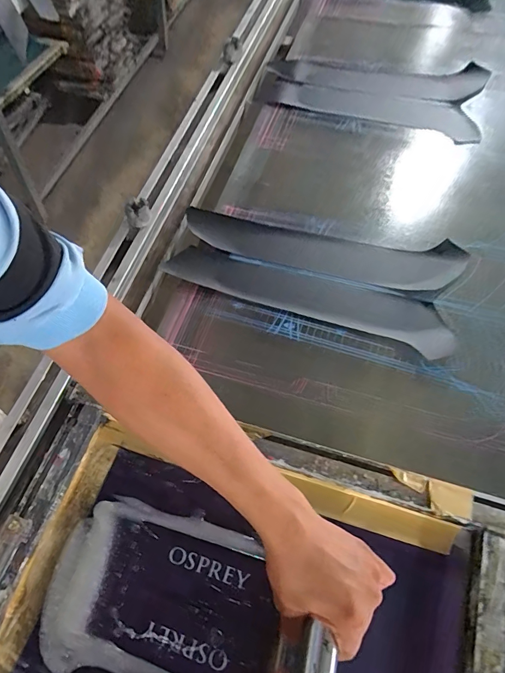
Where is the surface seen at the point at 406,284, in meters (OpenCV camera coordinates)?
(0.223, -0.063, 0.665)

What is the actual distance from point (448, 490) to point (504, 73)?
91.1cm

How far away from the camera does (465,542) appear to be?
1.439ft

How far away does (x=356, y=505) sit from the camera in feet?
1.459

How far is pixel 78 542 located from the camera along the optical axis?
1.285ft

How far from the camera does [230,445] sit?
0.304 m

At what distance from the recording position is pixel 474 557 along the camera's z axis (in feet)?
1.369

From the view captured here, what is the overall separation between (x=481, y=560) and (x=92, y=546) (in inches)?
16.51

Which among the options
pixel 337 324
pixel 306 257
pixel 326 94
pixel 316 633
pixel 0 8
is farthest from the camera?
pixel 0 8

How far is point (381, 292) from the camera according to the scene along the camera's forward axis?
65.3 centimetres

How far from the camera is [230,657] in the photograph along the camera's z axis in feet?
1.124

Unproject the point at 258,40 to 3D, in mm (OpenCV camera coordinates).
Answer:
(-4, -644, 1088)

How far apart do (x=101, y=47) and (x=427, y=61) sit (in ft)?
5.429

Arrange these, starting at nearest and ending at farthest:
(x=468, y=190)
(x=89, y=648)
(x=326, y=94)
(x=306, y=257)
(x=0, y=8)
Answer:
(x=89, y=648)
(x=306, y=257)
(x=468, y=190)
(x=326, y=94)
(x=0, y=8)

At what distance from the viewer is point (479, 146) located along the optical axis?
2.866ft

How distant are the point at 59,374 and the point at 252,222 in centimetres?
41.1

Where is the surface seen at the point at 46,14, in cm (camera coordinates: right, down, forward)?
(-58.1, -85.0, 124.1)

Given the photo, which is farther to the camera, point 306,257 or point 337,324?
point 306,257

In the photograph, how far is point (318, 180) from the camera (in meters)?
0.841

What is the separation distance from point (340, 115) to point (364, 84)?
0.162 m

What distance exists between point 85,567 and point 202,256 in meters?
0.492

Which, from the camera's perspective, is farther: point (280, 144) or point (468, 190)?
point (280, 144)

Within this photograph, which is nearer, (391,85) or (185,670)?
(185,670)
